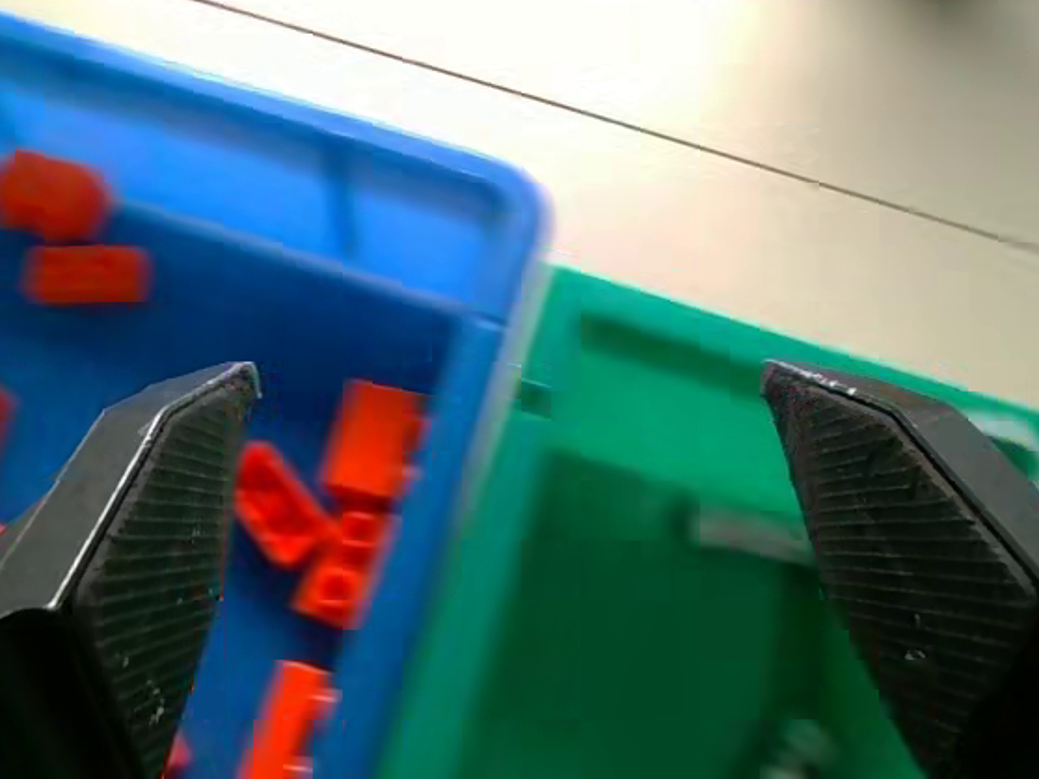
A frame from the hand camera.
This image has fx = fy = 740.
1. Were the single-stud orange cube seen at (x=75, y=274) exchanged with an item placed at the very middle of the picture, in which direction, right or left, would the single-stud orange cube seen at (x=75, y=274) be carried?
right
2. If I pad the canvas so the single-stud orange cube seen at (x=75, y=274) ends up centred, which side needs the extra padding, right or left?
left
